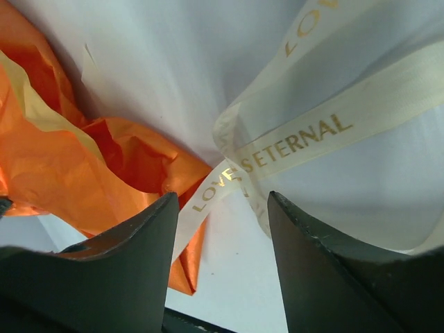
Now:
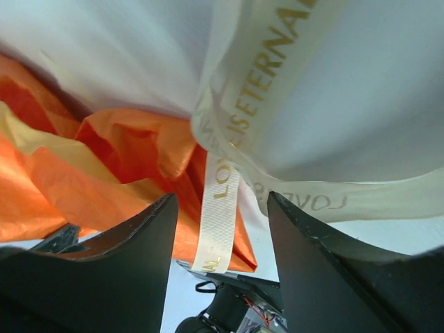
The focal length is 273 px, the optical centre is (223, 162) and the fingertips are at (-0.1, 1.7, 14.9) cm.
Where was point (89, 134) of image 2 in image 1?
[100, 133]
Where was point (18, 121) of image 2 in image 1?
[35, 93]
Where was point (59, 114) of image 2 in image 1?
[70, 101]
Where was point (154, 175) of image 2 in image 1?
[152, 191]
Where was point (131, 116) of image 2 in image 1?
[150, 136]
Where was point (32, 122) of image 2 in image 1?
[46, 98]
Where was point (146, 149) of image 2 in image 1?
[152, 167]
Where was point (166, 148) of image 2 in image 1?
[174, 173]
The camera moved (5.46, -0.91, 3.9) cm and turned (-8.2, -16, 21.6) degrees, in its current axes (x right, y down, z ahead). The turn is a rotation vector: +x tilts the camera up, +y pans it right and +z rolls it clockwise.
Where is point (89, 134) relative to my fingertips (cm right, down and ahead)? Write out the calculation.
Match in image 1: (100, 133)
Lens distortion: small
Corrected for the turn = (100, 133) rotated by (8.2, 16, -21.6) degrees = (172, 128)
Parallax in x = 172 - 89 = 83 px
Pixels from centre = 172 - 223 = -51 px
Depth = (focal length * move right - pixels from centre * move ahead) / parallax = (273 * 5.46 - (-51) * 3.9) / 83 = (1490.58 - (-198.9)) / 83 = 1689.48 / 83 = 20.4 cm
Right of the camera = (x - centre x) * depth / focal length = (89 - 223) * 20.4 / 273 = -10.0 cm
Down from the camera = (y - centre y) * depth / focal length = (134 - 162) * 20.4 / 273 = -2.1 cm
From the fingertips = (right, down, depth) - fingertips = (-10.0, -2.1, 20.4) - (-0.1, 1.7, 14.9) = (-9.9, -3.8, 5.5) cm
Between the fingers? no
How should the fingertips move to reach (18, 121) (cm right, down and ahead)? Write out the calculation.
Match in image 1: (35, 93)
Lens distortion: small
Corrected for the turn = (35, 93) rotated by (8.2, 16, -21.6) degrees = (110, 117)
Parallax in x = 110 - 18 = 92 px
Pixels from centre = 110 - 223 = -113 px
Depth = (focal length * move right - pixels from centre * move ahead) / parallax = (273 * 5.46 - (-113) * 3.9) / 92 = (1490.58 - (-440.7)) / 92 = 1931.28 / 92 = 21.0 cm
Right of the camera = (x - centre x) * depth / focal length = (18 - 223) * 21.0 / 273 = -15.8 cm
Down from the camera = (y - centre y) * depth / focal length = (121 - 162) * 21.0 / 273 = -3.2 cm
From the fingertips = (right, down, depth) - fingertips = (-15.8, -3.2, 21.0) - (-0.1, 1.7, 14.9) = (-15.7, -4.9, 6.1) cm
Between the fingers? no
